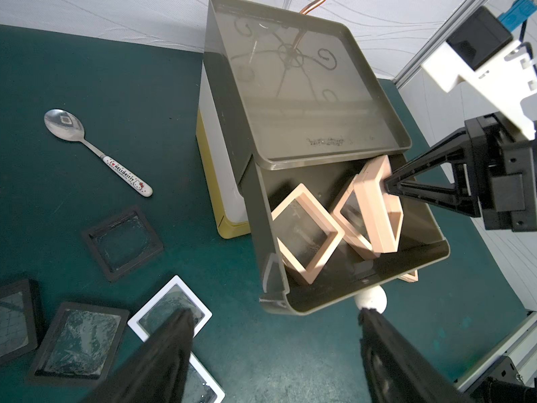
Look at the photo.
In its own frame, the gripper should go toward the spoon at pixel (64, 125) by 11.8 inches left and 1.1 inches up.
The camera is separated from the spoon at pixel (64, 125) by 12.5 inches.
